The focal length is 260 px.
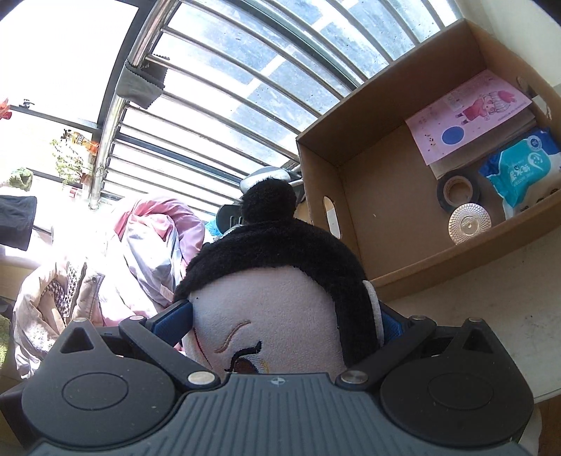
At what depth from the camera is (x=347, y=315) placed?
9.6cm

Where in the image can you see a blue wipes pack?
(522, 168)

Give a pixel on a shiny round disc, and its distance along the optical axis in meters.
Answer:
(470, 223), 0.238 meters

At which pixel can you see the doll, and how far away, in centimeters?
(277, 281), 10.5 centimeters

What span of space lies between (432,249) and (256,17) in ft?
2.663

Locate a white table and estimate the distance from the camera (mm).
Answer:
(491,316), 222 mm

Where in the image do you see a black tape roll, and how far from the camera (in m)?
[456, 191], 0.283 m

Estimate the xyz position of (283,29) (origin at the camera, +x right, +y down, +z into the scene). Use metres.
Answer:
(0.007, -0.676, 0.629)

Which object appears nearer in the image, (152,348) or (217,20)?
(152,348)

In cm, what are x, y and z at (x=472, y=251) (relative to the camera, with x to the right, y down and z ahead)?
(17.4, 0.9, 19.0)

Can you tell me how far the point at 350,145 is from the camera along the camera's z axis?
414mm

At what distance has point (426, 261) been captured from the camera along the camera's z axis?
210mm

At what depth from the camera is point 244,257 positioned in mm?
110

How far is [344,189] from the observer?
1.427 ft

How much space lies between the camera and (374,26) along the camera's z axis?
0.598m

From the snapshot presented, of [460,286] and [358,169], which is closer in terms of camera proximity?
[460,286]

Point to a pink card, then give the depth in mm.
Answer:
(466, 116), 257 mm

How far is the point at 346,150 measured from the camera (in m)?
0.423

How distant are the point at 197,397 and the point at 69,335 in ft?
0.184

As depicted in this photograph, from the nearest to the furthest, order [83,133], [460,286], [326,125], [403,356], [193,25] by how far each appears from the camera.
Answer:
[403,356], [460,286], [326,125], [193,25], [83,133]

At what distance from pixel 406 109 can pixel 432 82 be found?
0.217ft

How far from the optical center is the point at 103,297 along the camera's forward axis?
42.8cm

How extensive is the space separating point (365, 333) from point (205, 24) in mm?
912
